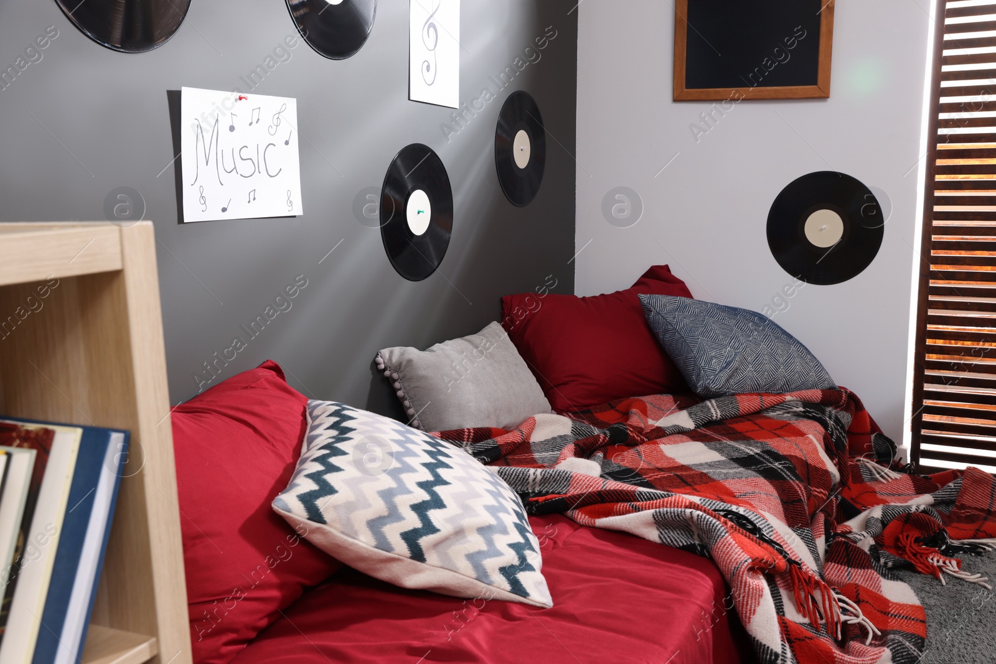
<question>What distance is the chevron patterned pillow at (411, 509) from the camera at? No need to be exact.</question>
<answer>1.5 m</answer>
<question>Find which of the dark blue pillow at (731, 348) and the poster with music notes at (239, 155) lies farther from the camera.</question>
<answer>The dark blue pillow</answer>
<question>please estimate depth for the black vinyl record at (416, 212)
No need to be exact.</question>
<answer>2.2 m</answer>
<question>Along whichever side is longest, how long is the dark blue pillow at (731, 348)? No need to be exact.</question>
<answer>0.5 m</answer>
